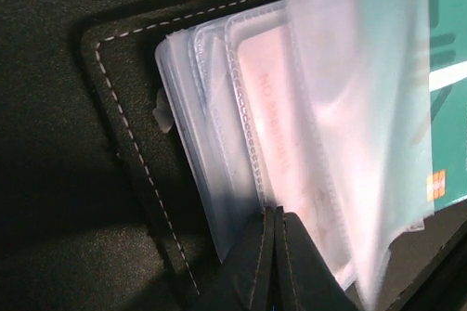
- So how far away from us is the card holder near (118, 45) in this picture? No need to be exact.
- 0.08 m
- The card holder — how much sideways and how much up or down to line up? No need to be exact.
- 0.03 m left, 0.05 m up
